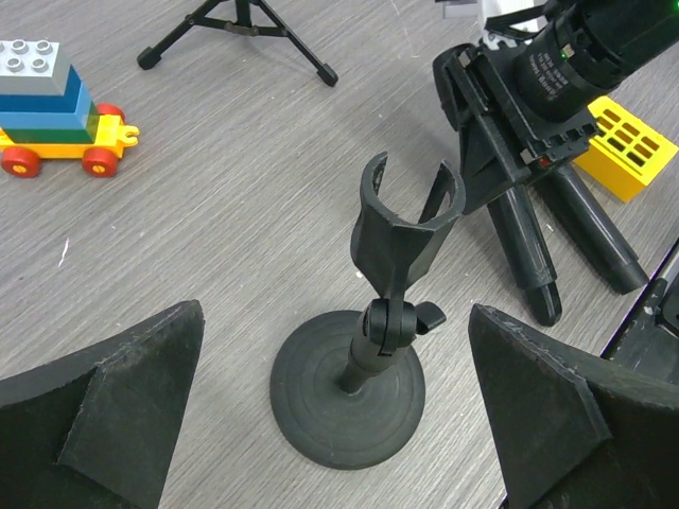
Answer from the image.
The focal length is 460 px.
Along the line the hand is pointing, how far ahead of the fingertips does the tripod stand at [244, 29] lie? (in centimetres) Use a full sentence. The approach depth from the fingertips to the tripod stand at [244, 29] is about 38.9 cm.
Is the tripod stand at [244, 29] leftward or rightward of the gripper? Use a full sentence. To center on the tripod stand at [244, 29], the arm must translate left.
